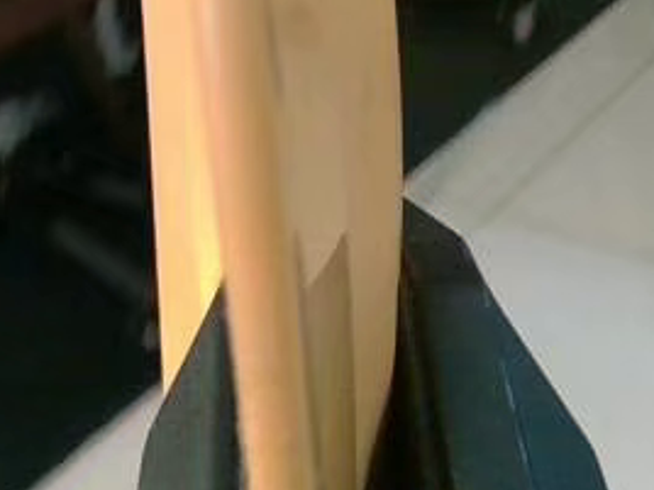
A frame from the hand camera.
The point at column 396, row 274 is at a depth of 0.08 m.
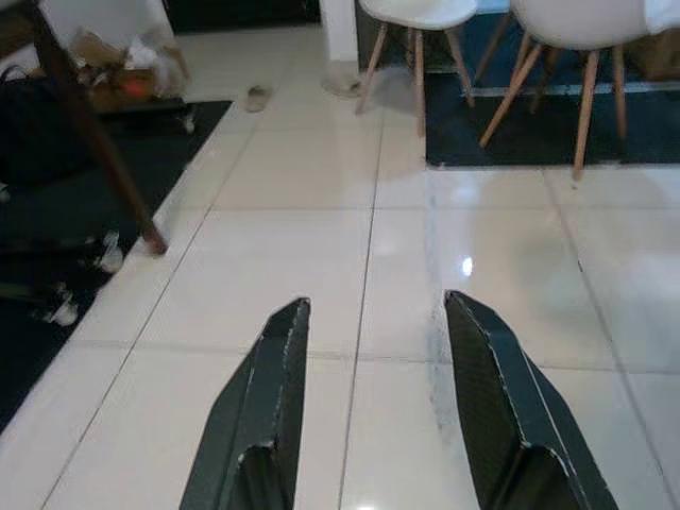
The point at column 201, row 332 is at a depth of 0.98 m.
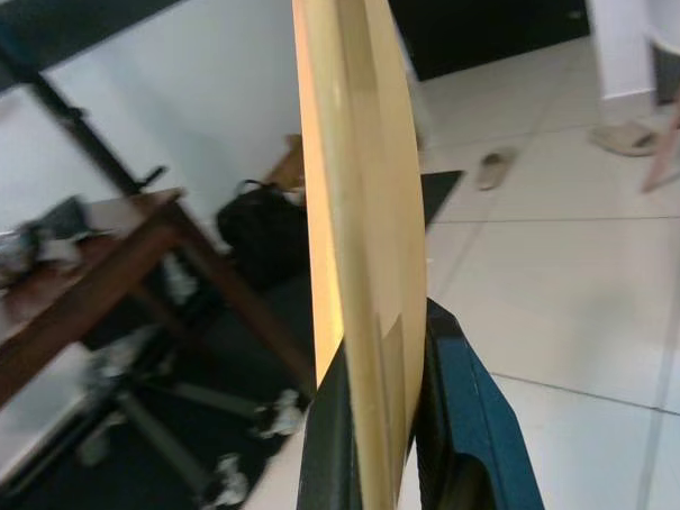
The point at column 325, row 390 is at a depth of 0.07 m.
